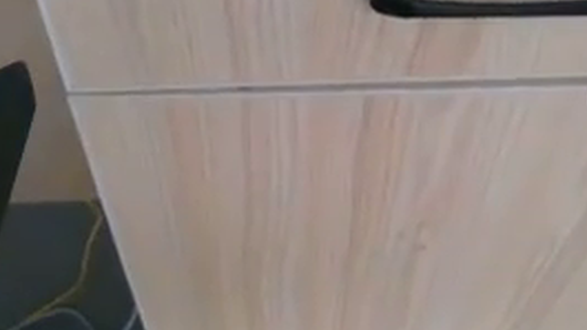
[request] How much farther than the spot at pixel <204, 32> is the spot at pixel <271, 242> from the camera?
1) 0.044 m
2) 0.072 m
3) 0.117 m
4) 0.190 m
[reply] 4
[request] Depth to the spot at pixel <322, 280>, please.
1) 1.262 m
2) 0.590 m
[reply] 2
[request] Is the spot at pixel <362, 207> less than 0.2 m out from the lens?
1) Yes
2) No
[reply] 2
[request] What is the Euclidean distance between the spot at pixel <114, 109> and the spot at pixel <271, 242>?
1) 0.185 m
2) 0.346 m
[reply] 1
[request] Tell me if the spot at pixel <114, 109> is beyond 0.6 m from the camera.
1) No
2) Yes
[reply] 1
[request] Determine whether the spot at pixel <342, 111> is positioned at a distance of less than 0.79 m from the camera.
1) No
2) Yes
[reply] 2
